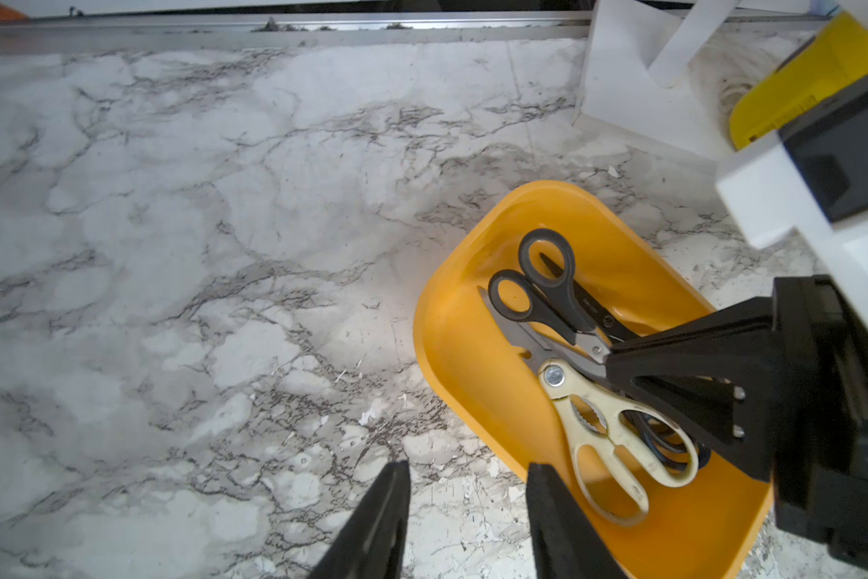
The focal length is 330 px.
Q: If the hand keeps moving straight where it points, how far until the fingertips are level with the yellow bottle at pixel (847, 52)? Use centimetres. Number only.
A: 21.1
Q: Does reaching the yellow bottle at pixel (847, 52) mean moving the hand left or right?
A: right
